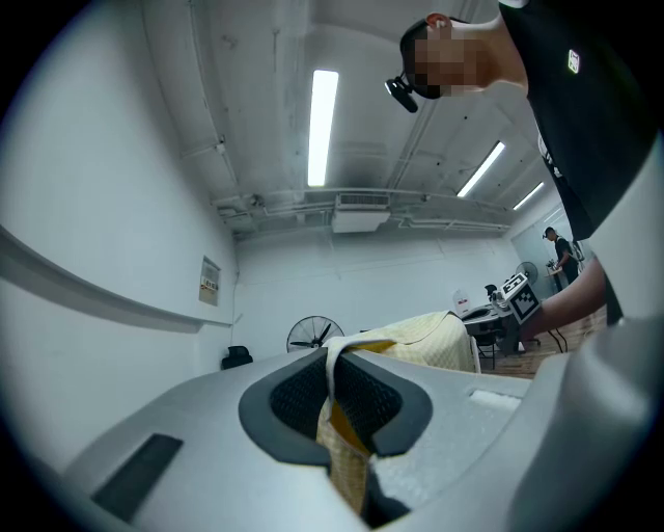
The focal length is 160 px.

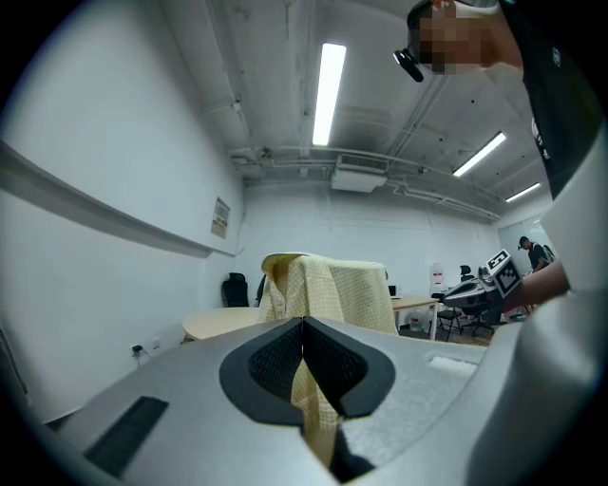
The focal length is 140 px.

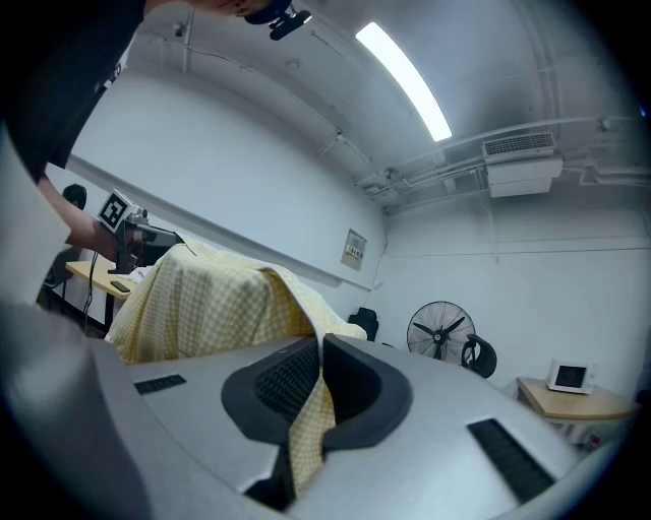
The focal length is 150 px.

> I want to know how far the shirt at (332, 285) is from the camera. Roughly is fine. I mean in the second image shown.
0.2 m
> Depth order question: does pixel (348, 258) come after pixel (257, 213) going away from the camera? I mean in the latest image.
yep
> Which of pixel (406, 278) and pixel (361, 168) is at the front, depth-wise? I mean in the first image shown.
pixel (361, 168)
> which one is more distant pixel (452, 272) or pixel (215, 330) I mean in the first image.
pixel (452, 272)
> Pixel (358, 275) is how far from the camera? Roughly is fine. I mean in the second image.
0.3 m
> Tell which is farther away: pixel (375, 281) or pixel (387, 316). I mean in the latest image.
pixel (375, 281)
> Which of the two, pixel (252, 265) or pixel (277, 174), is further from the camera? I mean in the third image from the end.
pixel (252, 265)
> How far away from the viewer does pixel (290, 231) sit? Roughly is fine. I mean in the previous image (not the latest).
2.8 m
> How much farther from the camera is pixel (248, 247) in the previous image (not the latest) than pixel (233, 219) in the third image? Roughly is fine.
1.3 m
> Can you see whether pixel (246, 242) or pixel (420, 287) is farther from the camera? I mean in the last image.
pixel (420, 287)
